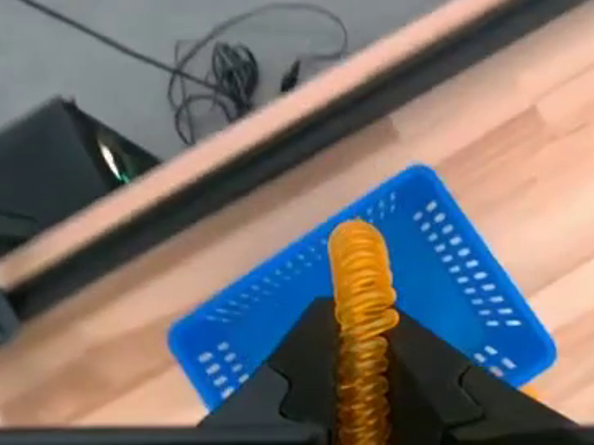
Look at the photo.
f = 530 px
- how much behind the surface at (58, 174) is the surface at (27, 4)
- About 63.6 centimetres.
- Depth estimate for the surface at (501, 154), please.
- About 30.3 centimetres.
- Is it the surface at (280, 112) or the surface at (329, 28) that's closer to the camera?
- The surface at (280, 112).
- Depth of the surface at (198, 44) from the viewer?
- About 120.0 centimetres.
